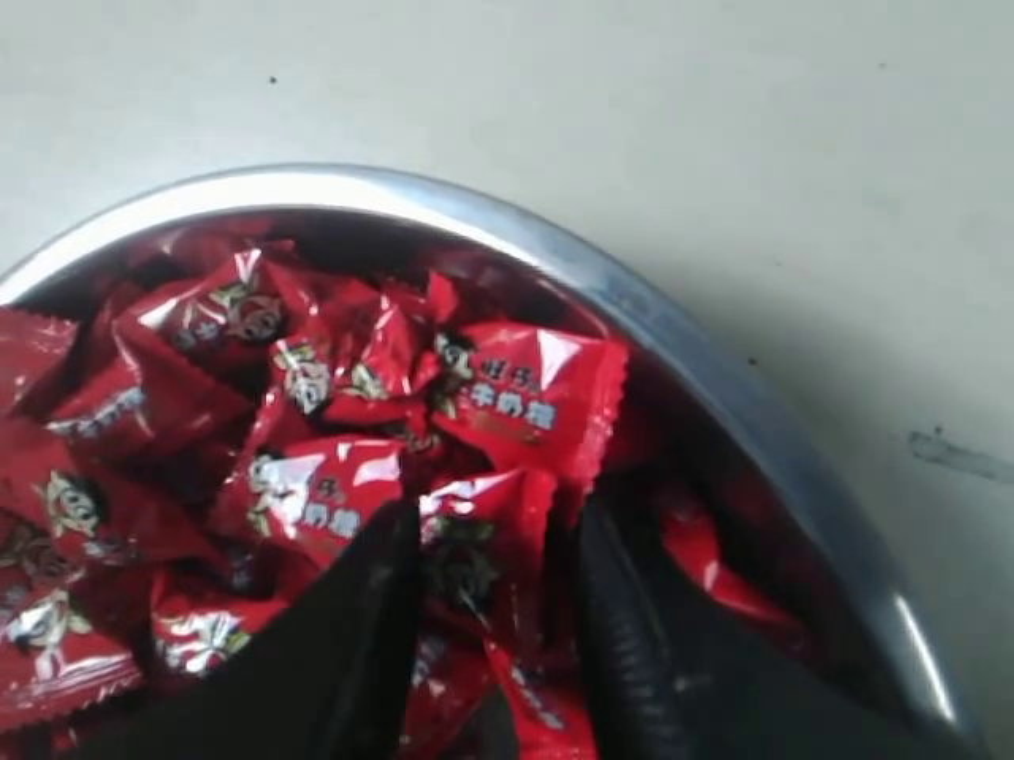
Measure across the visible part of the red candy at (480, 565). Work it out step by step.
True size ~ 2.5 cm
Edges: (475, 632), (489, 475)
Apparent size = sqrt((489 - 475)**2 + (632 - 475)**2) = 158 px
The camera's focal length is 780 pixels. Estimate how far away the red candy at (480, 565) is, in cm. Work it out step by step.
Distance = focal length * true size / apparent size = 780 * 2.5 / 158 = 12.3 cm
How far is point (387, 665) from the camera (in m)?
0.090
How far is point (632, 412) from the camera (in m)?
0.123
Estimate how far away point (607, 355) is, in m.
0.116
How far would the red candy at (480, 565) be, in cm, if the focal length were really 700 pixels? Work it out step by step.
Distance = focal length * true size / apparent size = 700 * 2.5 / 158 = 11.1 cm
